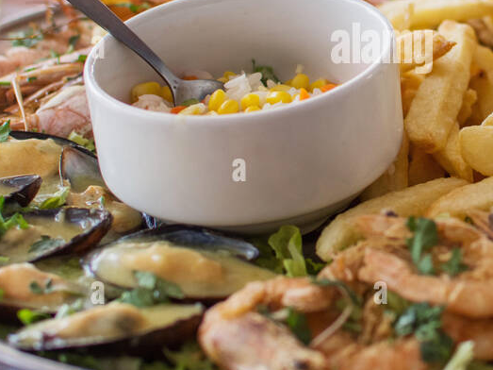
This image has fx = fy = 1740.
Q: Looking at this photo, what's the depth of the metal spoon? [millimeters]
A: 749
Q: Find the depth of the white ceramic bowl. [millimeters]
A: 669
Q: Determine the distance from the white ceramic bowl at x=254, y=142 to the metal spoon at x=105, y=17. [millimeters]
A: 119
